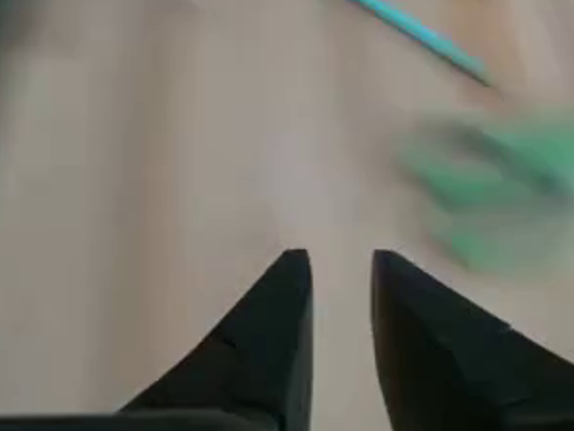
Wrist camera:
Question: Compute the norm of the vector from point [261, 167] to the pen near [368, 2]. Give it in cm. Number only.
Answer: 12.4

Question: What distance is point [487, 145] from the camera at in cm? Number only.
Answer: 29.2

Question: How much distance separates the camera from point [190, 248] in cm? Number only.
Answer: 26.2

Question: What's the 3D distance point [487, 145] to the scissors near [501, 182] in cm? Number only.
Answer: 2.1

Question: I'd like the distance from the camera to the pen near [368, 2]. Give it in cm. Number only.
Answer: 34.0

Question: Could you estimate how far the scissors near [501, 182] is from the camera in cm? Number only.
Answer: 28.0

